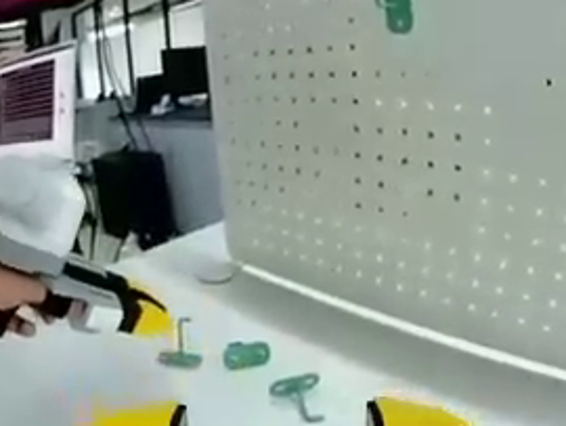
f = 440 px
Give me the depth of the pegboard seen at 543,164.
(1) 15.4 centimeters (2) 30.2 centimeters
2
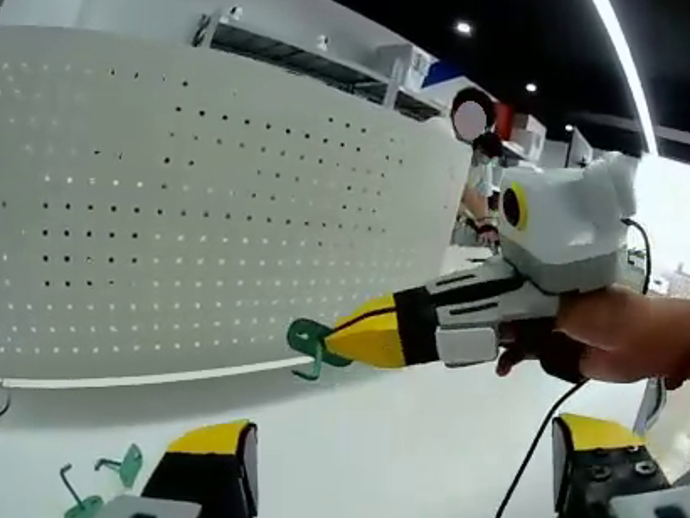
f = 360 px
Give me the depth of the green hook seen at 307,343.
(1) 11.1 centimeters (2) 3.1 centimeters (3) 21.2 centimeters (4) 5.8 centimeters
3
